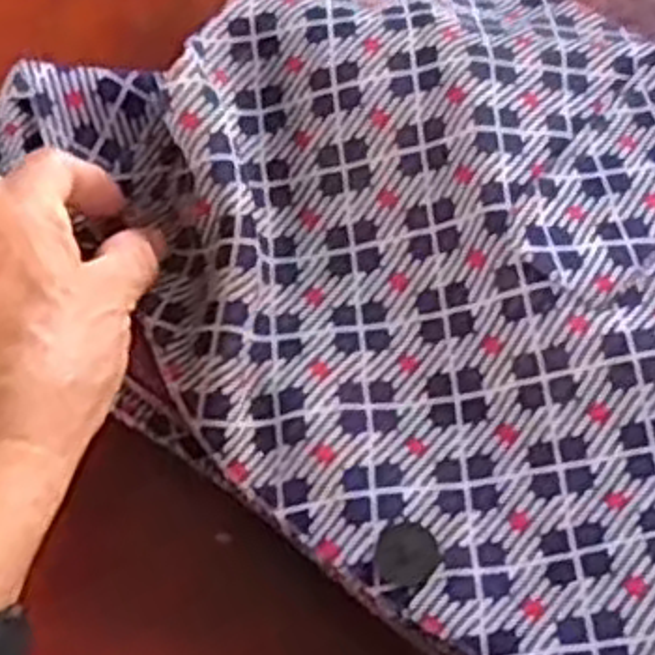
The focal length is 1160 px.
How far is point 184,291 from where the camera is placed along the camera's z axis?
413 mm

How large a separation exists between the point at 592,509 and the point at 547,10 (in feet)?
0.698

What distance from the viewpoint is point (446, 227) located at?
414 mm

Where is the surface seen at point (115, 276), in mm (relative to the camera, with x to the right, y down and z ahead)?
(-68, -17, 383)

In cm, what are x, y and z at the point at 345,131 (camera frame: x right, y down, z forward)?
(0.7, -7.4, 43.1)

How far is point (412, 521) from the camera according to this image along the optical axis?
1.230 feet

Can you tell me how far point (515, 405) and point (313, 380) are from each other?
0.069 meters

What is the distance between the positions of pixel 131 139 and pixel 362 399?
0.143 m

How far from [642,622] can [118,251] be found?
0.205 meters

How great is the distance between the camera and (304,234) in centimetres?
42.7

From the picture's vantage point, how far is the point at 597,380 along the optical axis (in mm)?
386

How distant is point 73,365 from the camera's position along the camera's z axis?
1.146 feet

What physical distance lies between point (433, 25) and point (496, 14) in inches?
1.62

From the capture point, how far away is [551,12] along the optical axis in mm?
465

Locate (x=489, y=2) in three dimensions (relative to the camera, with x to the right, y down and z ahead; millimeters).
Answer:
(68, -138, 476)

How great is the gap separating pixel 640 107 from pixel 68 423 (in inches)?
9.51

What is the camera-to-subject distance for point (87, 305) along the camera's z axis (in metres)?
0.361

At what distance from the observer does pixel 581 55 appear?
44.5cm

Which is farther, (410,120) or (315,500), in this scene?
(410,120)
